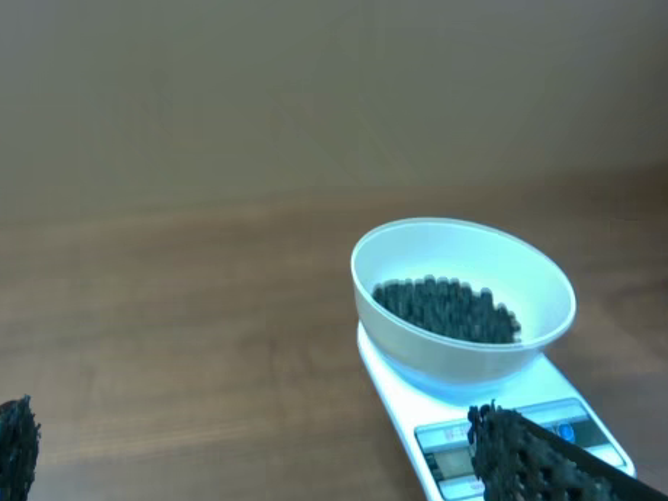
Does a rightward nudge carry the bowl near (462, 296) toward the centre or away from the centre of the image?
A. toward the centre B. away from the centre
B.
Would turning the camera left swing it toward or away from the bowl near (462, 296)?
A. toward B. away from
B.
